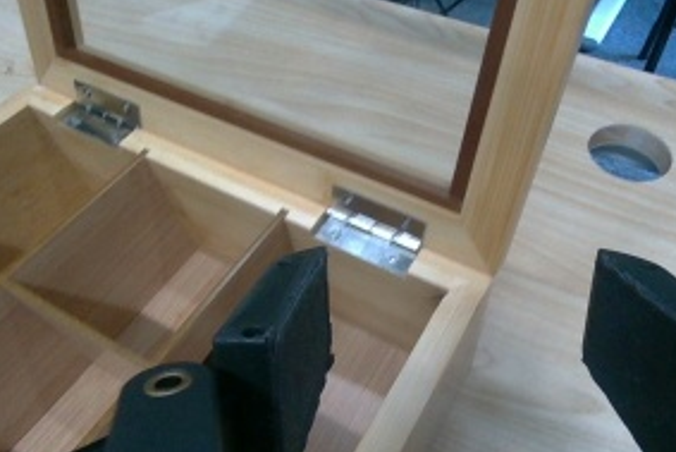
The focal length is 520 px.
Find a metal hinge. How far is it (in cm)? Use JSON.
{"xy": [361, 226], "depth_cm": 18.9}
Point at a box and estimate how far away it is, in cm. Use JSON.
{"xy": [96, 226], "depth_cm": 20.3}
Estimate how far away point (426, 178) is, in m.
0.180
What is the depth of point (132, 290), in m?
0.235
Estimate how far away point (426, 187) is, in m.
0.177
